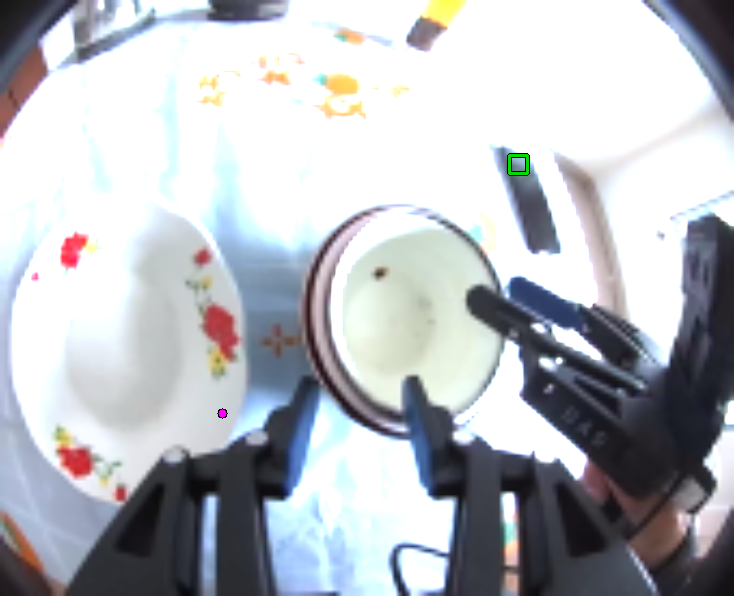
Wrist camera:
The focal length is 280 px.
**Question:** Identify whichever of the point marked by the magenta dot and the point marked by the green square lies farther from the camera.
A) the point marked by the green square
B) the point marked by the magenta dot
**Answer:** A

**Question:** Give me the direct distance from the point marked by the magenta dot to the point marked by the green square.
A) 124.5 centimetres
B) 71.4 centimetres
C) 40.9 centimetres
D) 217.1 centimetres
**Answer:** C

